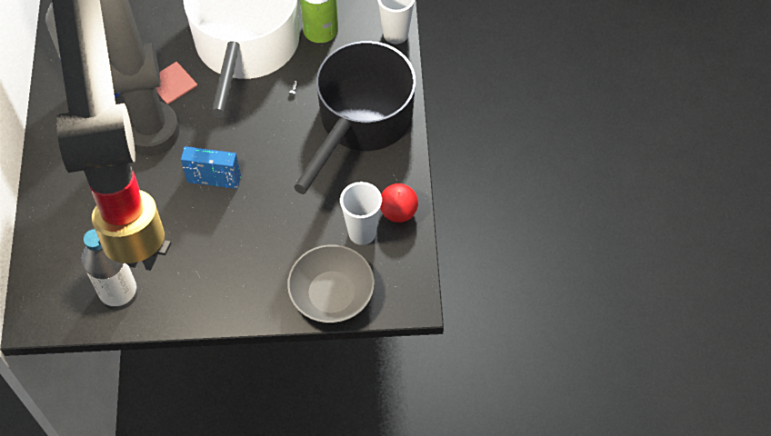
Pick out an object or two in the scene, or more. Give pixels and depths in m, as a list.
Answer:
- pot [362,96]: 2.135 m
- cup [361,205]: 1.972 m

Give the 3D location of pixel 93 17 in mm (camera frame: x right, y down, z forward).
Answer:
(-352, -242, 1435)

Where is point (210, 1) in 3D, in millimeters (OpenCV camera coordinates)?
(-326, -404, 2218)

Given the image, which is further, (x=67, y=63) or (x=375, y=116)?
(x=375, y=116)

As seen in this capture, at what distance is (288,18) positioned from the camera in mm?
2086

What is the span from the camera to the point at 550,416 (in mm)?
2755

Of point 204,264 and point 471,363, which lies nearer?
point 204,264

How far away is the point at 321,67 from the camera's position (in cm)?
205.4

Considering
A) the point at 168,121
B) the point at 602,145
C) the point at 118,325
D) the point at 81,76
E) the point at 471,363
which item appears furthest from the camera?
the point at 602,145

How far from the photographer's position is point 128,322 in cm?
192.5

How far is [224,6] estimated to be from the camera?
88.03 inches

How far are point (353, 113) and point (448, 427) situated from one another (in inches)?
36.95

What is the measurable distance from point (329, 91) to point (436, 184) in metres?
0.961

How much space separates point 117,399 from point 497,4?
150.4 cm

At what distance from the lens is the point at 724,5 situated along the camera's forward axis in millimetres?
3342

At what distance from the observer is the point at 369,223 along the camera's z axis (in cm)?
192.1

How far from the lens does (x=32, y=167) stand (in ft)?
6.790

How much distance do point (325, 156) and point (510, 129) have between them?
50.19 inches
